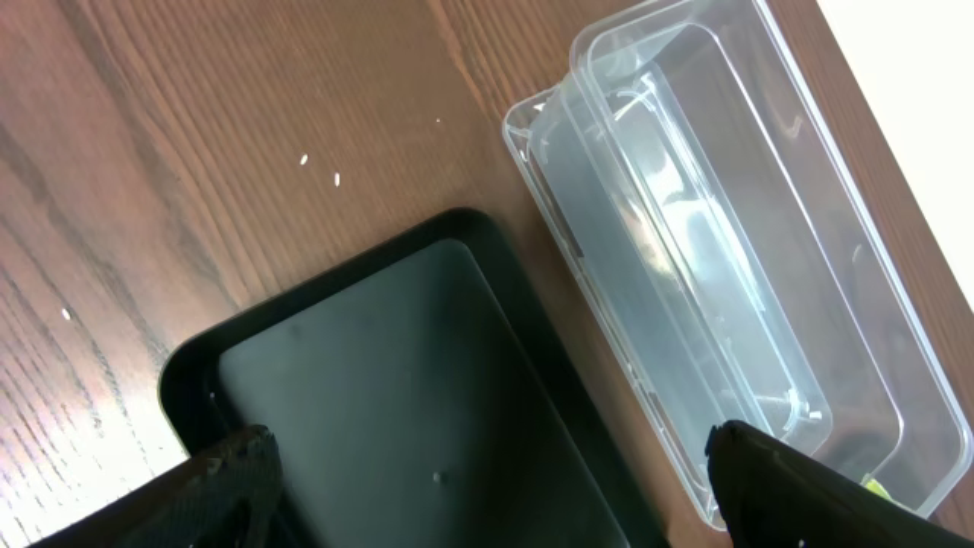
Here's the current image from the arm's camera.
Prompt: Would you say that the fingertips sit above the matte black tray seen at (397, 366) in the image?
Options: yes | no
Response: no

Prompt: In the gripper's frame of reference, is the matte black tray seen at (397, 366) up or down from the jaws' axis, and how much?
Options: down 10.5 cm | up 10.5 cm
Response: down 10.5 cm

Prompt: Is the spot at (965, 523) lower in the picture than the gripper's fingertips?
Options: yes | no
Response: yes

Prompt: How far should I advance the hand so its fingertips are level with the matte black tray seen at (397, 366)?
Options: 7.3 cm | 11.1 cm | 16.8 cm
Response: 16.8 cm

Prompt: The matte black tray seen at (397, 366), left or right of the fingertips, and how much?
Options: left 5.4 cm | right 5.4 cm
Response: left 5.4 cm

